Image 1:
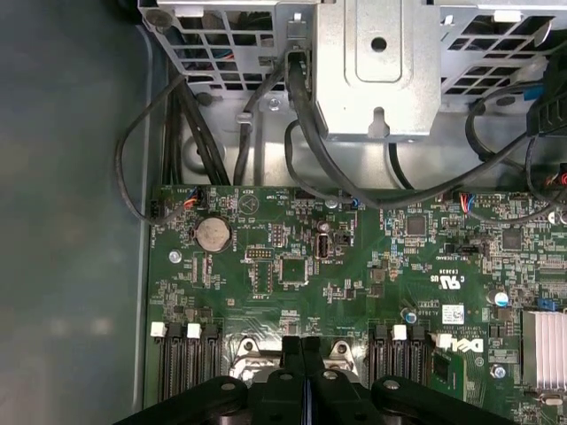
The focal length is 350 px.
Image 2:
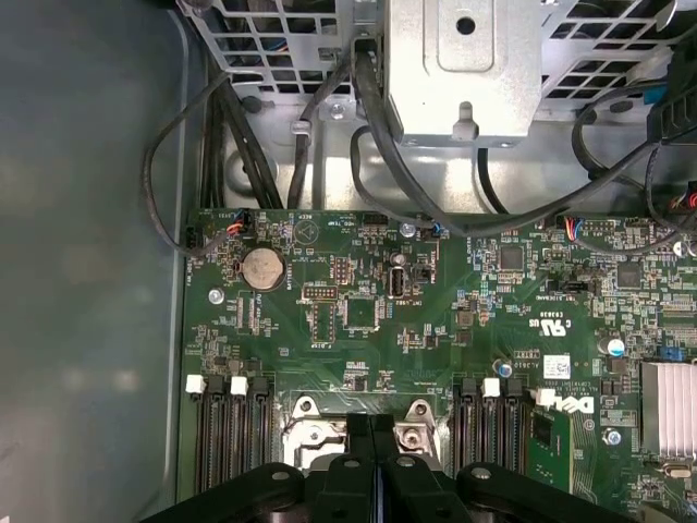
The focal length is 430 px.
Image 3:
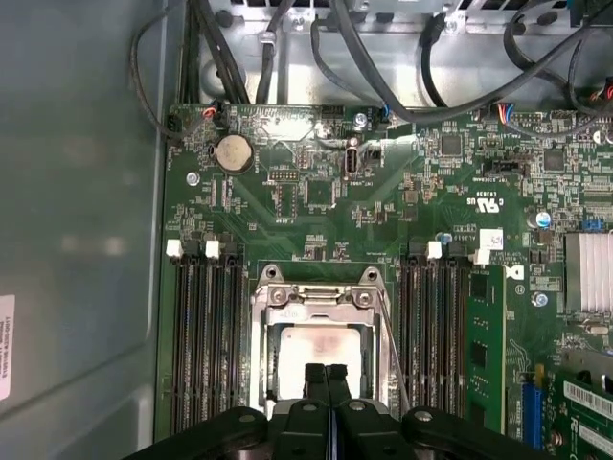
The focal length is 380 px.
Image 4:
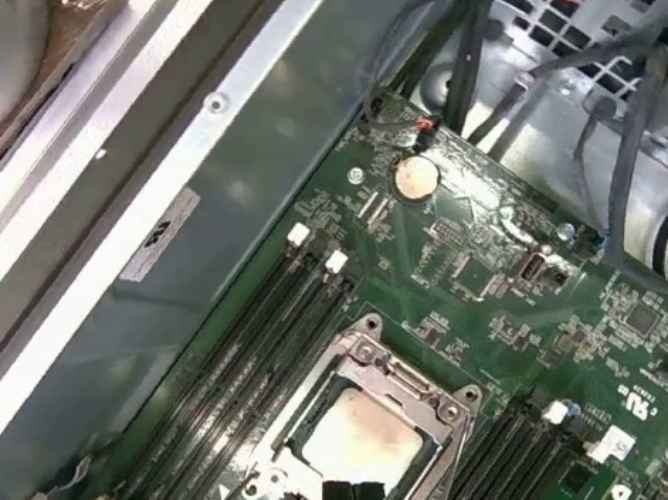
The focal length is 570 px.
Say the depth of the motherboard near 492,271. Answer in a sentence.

The z-distance from the camera to the motherboard near 492,271 is 26.2 cm.

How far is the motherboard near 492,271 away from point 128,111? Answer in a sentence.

In the real scene, the motherboard near 492,271 and point 128,111 are separated by 19.1 cm, point to point.

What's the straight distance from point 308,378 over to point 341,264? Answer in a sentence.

The vector from point 308,378 to point 341,264 has a length of 5.5 cm.

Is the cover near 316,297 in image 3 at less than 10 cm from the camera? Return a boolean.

false

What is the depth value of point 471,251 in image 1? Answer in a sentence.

The distance between the lens and point 471,251 in image 1 is 20.2 cm.

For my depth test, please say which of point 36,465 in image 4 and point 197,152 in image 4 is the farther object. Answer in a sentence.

Between point 197,152 in image 4 and point 36,465 in image 4, the one that lies farther from the camera is point 36,465 in image 4.

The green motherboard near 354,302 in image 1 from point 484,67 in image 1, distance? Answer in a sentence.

The Euclidean distance from the green motherboard near 354,302 in image 1 to point 484,67 in image 1 measures 14.9 cm.

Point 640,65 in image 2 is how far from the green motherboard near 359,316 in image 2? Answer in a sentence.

The distance separating the green motherboard near 359,316 in image 2 and point 640,65 in image 2 is roughly 16.9 cm.

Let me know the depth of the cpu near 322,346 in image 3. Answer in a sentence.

The photo places the cpu near 322,346 in image 3 at a depth of 20.1 cm.

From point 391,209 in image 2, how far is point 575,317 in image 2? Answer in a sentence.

From point 391,209 in image 2 to point 575,317 in image 2 it is 10.5 cm.

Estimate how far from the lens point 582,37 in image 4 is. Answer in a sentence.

Measured from the camera, point 582,37 in image 4 is 26.1 cm away.

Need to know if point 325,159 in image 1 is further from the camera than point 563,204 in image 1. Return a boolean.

false

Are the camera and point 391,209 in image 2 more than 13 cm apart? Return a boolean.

true

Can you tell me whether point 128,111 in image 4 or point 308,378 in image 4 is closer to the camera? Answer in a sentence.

Of point 128,111 in image 4 and point 308,378 in image 4, the camera is closer to point 128,111 in image 4.

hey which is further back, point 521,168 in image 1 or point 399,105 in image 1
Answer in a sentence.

Seen from the camera, of point 521,168 in image 1 and point 399,105 in image 1 the further one is point 521,168 in image 1.

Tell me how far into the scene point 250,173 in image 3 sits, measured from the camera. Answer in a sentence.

From where the picture was taken, point 250,173 in image 3 is about 21.6 cm away.

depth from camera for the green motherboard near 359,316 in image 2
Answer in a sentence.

The range from the camera to the green motherboard near 359,316 in image 2 is 21.3 cm.

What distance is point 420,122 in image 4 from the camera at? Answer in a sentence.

The estimated depth of point 420,122 in image 4 from the camera is 25.1 cm.

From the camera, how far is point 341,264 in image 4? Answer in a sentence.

Along the camera's viewing axis, point 341,264 in image 4 is 24.5 cm out.

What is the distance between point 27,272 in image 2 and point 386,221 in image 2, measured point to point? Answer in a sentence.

A straight line from point 27,272 in image 2 to point 386,221 in image 2 would be 14.4 cm long.

